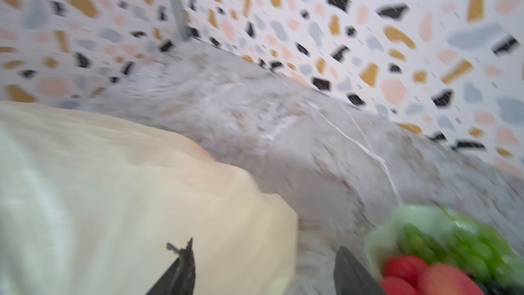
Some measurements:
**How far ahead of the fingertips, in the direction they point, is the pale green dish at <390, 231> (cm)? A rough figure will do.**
16

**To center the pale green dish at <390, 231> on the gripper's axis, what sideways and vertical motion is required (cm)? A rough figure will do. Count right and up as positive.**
[+18, -16]

